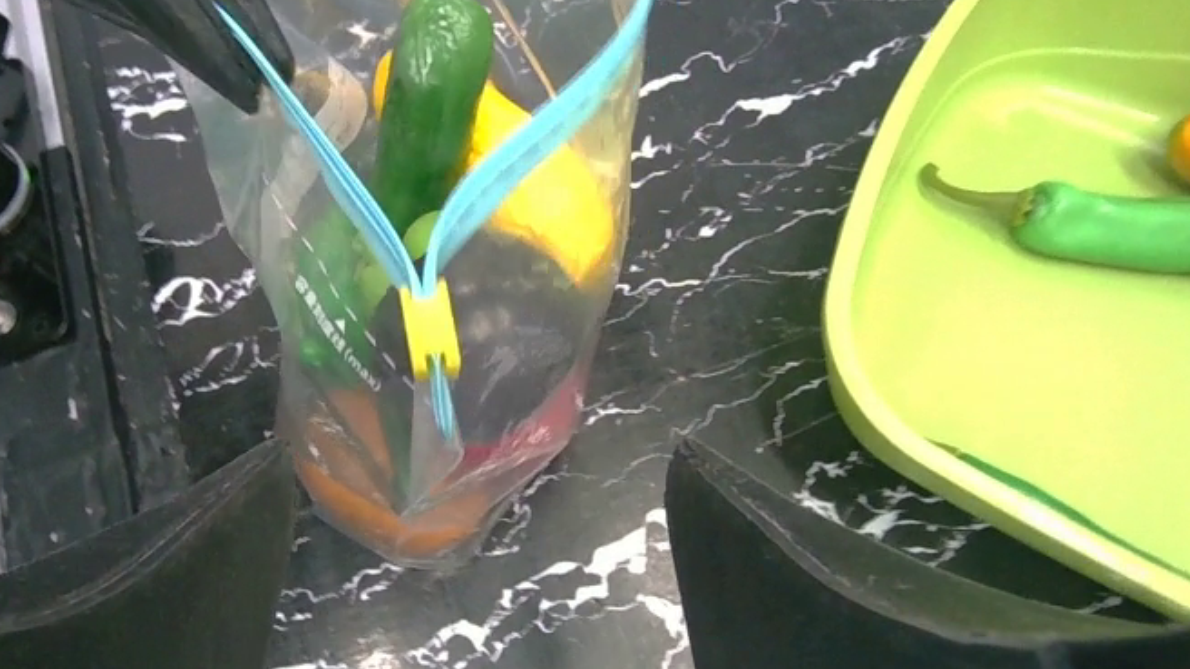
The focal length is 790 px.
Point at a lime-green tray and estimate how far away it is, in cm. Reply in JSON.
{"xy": [1062, 368], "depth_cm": 35.5}
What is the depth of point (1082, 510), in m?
0.333
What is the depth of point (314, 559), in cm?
36.1
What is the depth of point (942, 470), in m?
0.272
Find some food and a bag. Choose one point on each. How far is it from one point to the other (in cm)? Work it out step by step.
Food: pixel (1158, 236), depth ≈ 34.7 cm
Bag: pixel (438, 345), depth ≈ 13.8 cm
Offset across the image ≈ 31.2 cm
Depth offset = 34.7 - 13.8 = 20.9 cm
Distance = √(offset across the image² + depth offset²) = √(31.2² + 20.9²) = 37.6 cm
